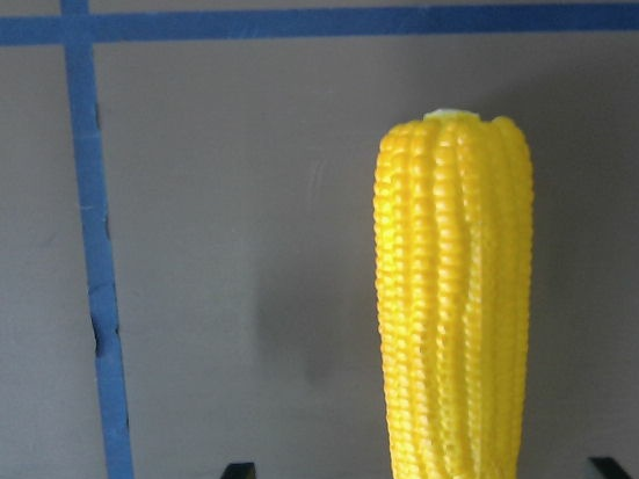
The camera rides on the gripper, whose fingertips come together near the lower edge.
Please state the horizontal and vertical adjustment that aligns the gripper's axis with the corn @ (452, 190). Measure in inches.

The move is 0.4 in right and 3.3 in up.

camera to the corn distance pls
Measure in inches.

It's 6.4 in away.

